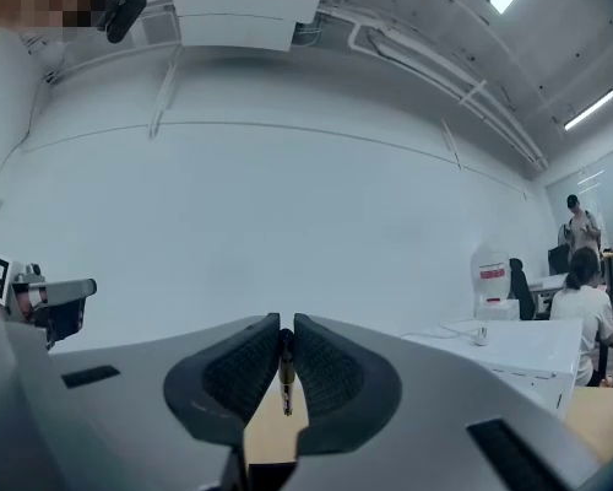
Seen from the camera, the spot at 144,97 lies at a depth of seventy-eight centimetres.
The 3D distance between the spot at 408,286 and the spot at 319,303 comes to fifty-eight centimetres.
Depth comparison of the spot at 260,266 and the spot at 275,103: the farther is the spot at 275,103.
The spot at 136,158 has a depth from the camera of seventy-four centimetres.
The distance from the camera to the spot at 408,286 is one hundred six centimetres.
Taking depth into account, the spot at 275,103 and the spot at 144,97 are one hundred centimetres apart.
A string stretched from the spot at 260,266 to the spot at 136,158 would measure ninety-seven centimetres.
